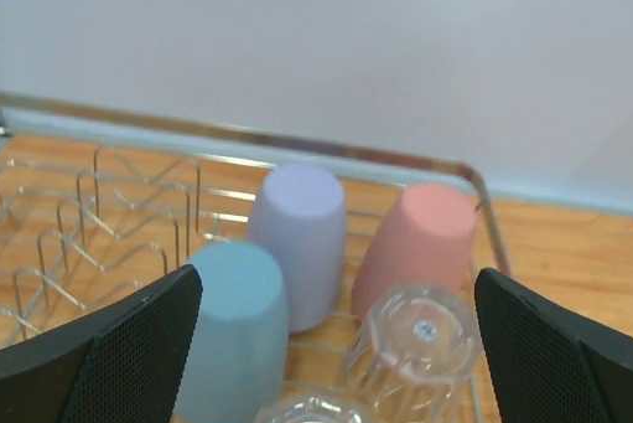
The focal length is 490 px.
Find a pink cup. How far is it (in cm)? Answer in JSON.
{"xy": [421, 246], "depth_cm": 31.1}
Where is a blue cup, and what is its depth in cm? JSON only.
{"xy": [234, 370], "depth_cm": 24.9}
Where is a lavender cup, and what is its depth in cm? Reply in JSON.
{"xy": [297, 218], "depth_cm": 29.5}
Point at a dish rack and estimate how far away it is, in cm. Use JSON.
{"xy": [63, 222], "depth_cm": 42.6}
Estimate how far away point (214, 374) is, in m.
0.25
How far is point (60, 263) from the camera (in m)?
0.39
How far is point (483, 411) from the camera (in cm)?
36.2
